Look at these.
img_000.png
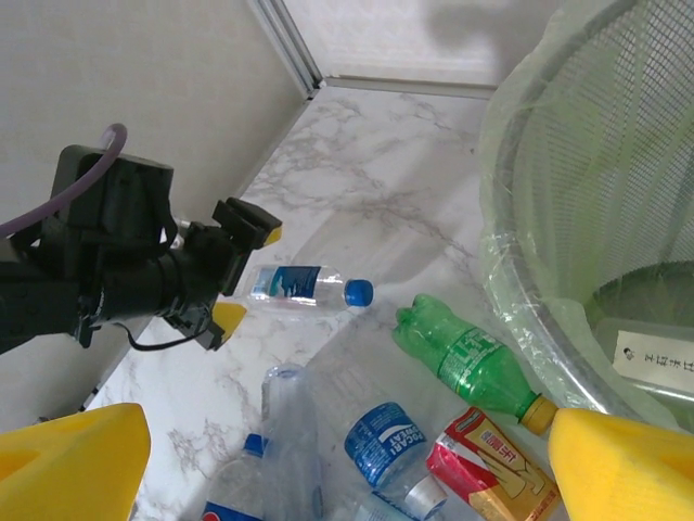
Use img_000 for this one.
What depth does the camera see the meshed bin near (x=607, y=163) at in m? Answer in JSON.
{"value_m": 0.261}

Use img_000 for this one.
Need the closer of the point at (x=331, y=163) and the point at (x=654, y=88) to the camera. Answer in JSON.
{"value": "point at (x=654, y=88)"}

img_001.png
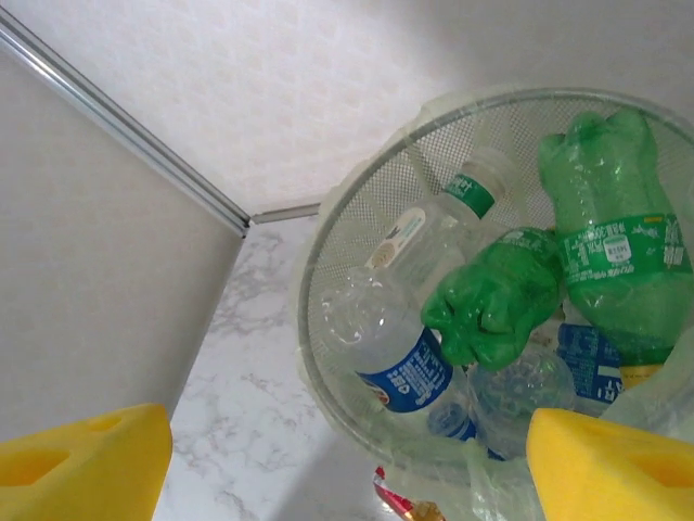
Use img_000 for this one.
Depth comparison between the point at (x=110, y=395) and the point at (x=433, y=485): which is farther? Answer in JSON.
{"value": "point at (x=110, y=395)"}

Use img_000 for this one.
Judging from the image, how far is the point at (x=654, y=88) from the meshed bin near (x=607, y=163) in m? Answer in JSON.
{"value_m": 0.046}

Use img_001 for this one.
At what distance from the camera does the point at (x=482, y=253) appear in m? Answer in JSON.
{"value_m": 0.278}

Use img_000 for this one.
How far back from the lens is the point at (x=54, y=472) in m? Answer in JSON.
{"value_m": 0.066}

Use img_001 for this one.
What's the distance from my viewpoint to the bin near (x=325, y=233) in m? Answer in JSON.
{"value_m": 0.345}

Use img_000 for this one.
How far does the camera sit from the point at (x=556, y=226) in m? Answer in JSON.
{"value_m": 0.252}

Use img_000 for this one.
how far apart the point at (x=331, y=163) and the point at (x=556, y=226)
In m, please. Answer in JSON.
{"value_m": 0.450}

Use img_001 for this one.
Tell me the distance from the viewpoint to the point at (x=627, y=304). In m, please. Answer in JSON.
{"value_m": 0.219}

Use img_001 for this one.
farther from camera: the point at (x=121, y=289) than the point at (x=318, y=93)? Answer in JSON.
{"value": true}

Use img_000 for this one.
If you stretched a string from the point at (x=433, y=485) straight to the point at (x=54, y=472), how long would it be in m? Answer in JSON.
{"value_m": 0.338}

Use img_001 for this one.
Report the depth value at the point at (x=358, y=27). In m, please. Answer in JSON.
{"value_m": 0.501}

